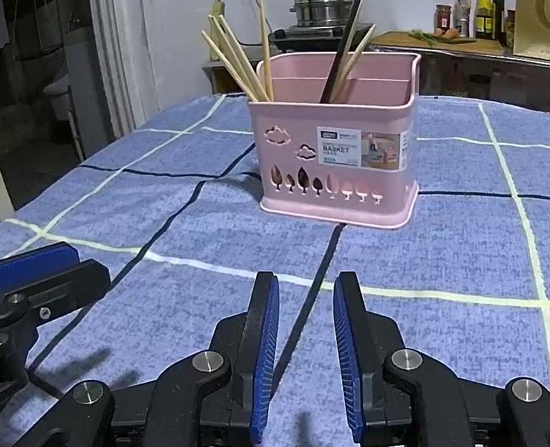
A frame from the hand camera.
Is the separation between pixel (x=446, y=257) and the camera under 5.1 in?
nope
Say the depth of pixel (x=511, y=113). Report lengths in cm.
54.6 cm
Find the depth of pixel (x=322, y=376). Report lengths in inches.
8.6 in
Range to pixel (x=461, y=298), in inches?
9.9 in
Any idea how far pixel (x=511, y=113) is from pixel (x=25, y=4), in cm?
339.9 cm
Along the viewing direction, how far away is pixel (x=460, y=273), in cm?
27.1 cm
